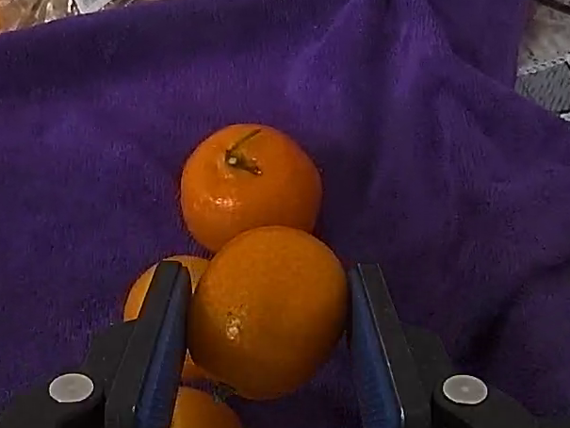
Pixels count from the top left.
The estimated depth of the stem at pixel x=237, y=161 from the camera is 16.3 centimetres.
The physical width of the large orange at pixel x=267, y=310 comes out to 2.9 centimetres.
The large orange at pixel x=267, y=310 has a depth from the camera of 10.2 centimetres.
